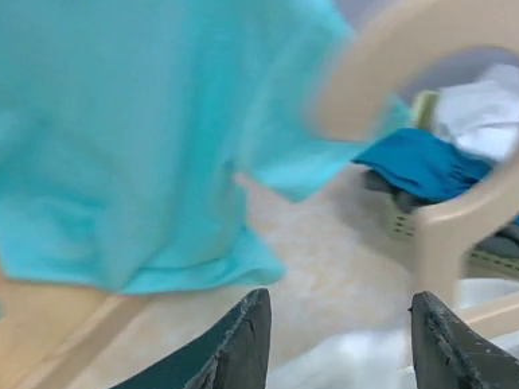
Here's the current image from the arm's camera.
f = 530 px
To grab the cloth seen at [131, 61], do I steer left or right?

left

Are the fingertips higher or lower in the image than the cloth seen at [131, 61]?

lower

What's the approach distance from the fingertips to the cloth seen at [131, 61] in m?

0.286

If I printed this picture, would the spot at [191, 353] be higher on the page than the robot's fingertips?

no

